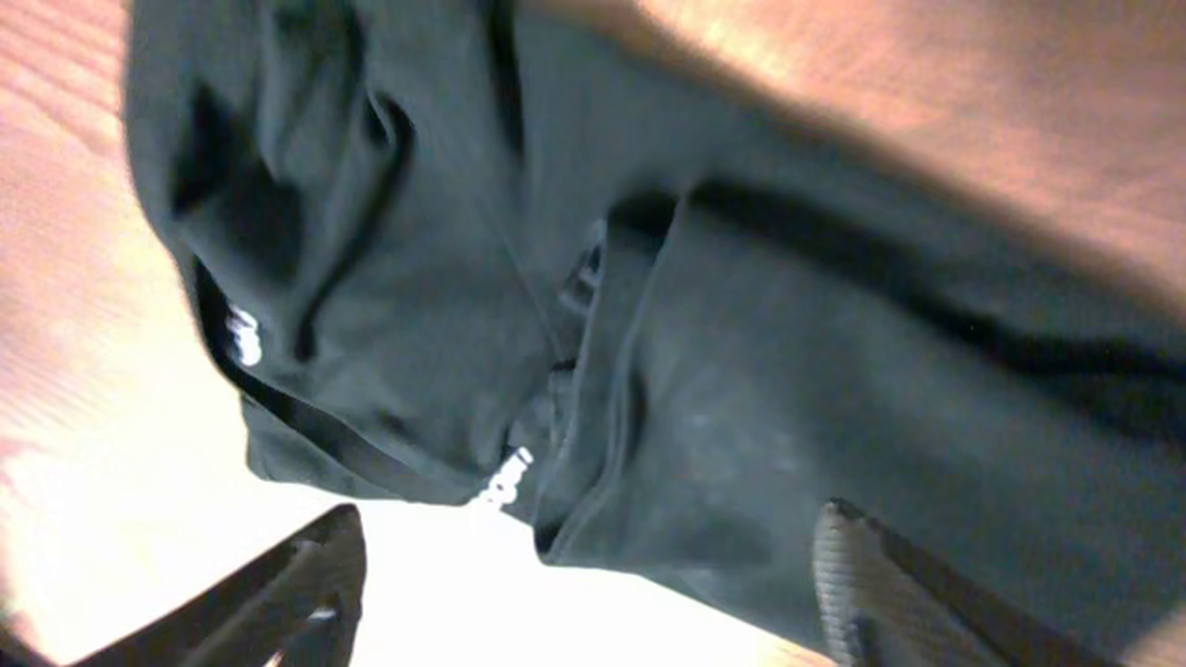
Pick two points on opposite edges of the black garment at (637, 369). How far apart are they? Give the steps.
True size ≈ 15.9 cm
Edge pixels: (578, 564), (722, 96)
Size in pixels = sqrt((722 - 578)^2 + (564 - 96)^2) = 490 px
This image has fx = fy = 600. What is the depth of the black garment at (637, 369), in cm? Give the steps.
Depth = focal length * true size / size in pixels = 600 * 15.9 / 490 = 19.5 cm
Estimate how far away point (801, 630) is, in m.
0.20
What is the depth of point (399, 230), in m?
0.21
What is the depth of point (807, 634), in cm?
20.5
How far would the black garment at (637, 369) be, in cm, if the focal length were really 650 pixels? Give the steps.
Depth = focal length * true size / size in pixels = 650 * 15.9 / 490 = 21.1 cm
